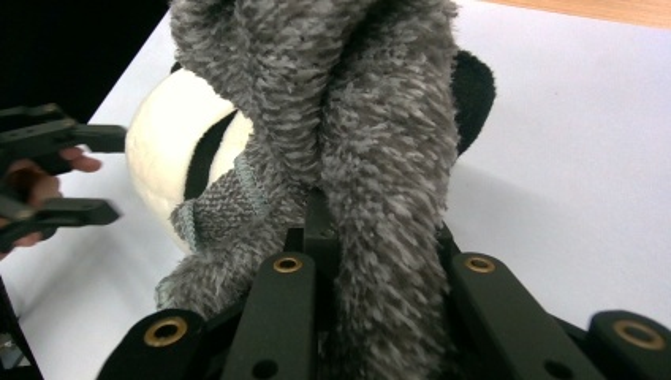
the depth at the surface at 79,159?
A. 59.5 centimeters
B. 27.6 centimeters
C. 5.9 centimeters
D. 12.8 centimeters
B. 27.6 centimeters

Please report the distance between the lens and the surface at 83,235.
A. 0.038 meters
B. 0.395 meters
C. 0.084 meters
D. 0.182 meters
B. 0.395 meters

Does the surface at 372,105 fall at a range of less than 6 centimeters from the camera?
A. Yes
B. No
B. No

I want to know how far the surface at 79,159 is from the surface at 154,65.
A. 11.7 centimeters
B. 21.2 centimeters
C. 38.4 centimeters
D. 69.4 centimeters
B. 21.2 centimeters

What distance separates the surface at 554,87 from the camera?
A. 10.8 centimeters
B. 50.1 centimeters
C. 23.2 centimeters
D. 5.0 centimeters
C. 23.2 centimeters

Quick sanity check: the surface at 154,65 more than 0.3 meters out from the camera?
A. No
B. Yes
B. Yes

